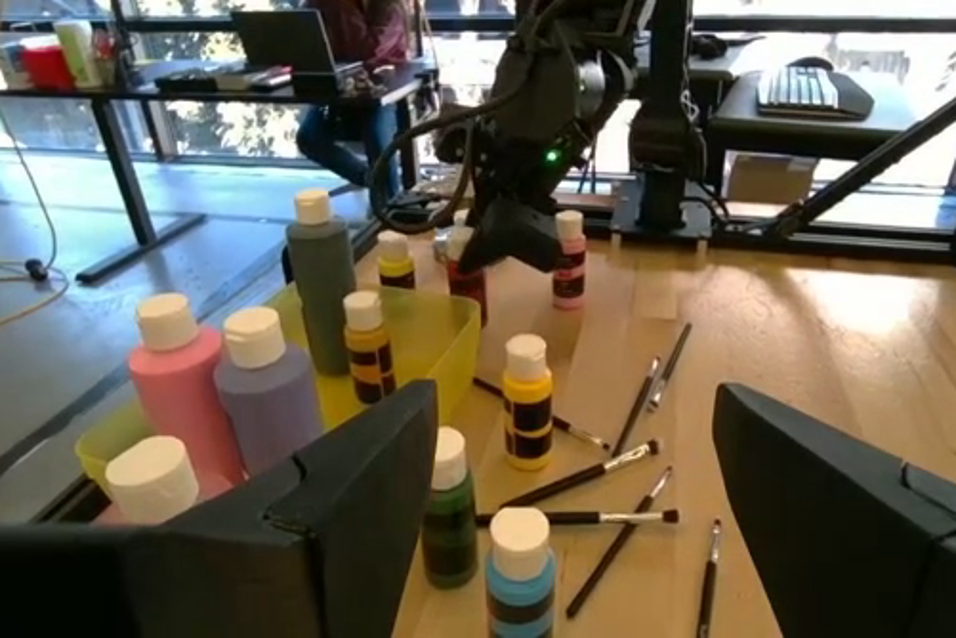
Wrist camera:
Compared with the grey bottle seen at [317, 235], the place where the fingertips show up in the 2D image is lower.
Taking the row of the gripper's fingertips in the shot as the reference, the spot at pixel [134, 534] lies below it.
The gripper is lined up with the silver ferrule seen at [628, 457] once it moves 0.071 m to the right and 0.208 m down.
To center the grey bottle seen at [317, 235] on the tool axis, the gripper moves 0.170 m to the left and 0.064 m down.
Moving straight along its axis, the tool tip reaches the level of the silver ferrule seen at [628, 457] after 0.292 m.
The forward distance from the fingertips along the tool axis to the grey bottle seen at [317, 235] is 0.381 m.
